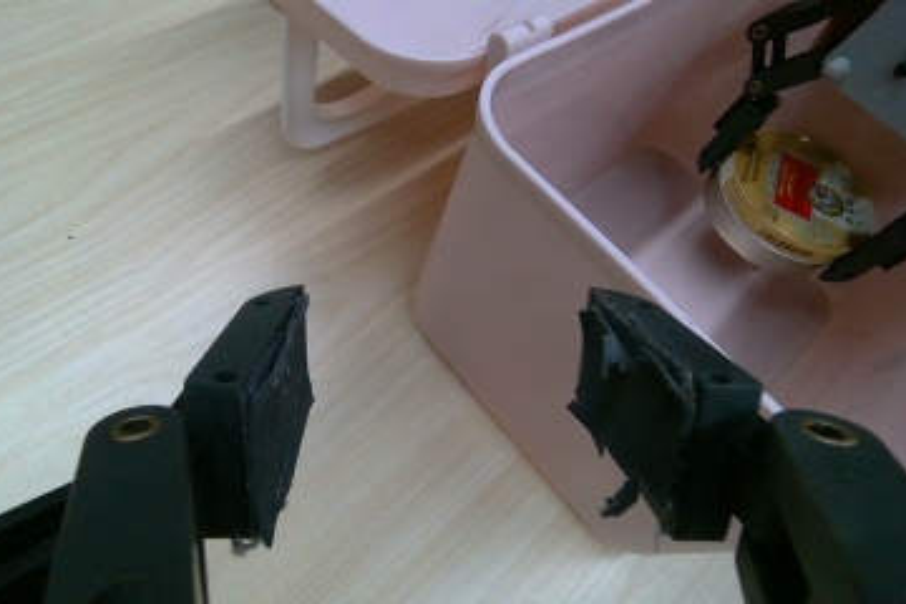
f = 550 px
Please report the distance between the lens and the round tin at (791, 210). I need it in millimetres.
246mm.
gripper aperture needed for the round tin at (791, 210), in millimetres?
64mm.
